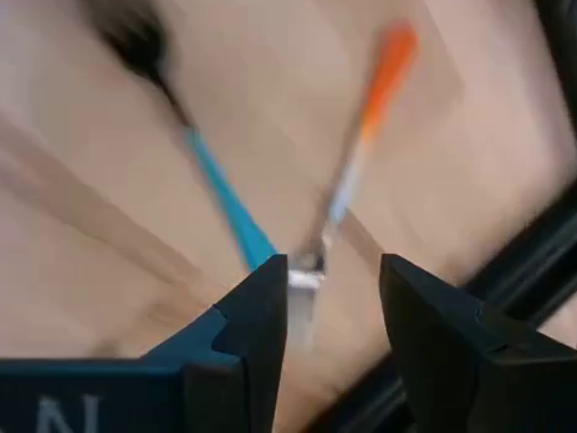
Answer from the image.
- Which of the teal-handled fork at pixel x=220, y=193 or the orange-handled fork at pixel x=372, y=96 leaves more empty space between itself and the bottom of the image?
Options: the teal-handled fork | the orange-handled fork
- the orange-handled fork
- Which side of the teal-handled fork at pixel x=220, y=193, left or right in the camera view, faces away from the orange-handled fork at pixel x=372, y=96?
Options: left | right
- left
- If you slide a sheet of paper down over the printed photo from its top edge, which of the teal-handled fork at pixel x=220, y=193 or the orange-handled fork at pixel x=372, y=96 gets hidden first?
Options: the teal-handled fork | the orange-handled fork
- the orange-handled fork
- If the teal-handled fork at pixel x=220, y=193 stays put and the orange-handled fork at pixel x=372, y=96 is nudged sideways toward it, is the orange-handled fork at pixel x=372, y=96 nudged left or right?
Options: left | right
- left
